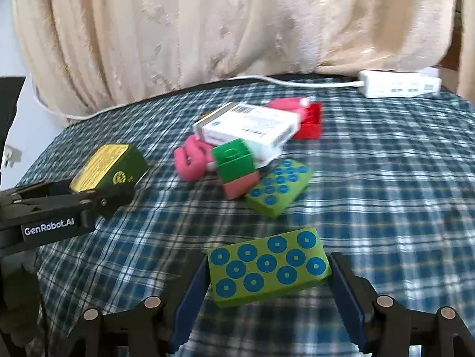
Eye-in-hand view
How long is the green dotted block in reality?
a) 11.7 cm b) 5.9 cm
b) 5.9 cm
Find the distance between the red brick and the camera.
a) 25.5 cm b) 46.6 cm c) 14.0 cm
a) 25.5 cm
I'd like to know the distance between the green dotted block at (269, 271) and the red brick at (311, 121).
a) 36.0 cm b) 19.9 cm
b) 19.9 cm
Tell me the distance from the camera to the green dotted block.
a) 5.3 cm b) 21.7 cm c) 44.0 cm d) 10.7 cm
d) 10.7 cm
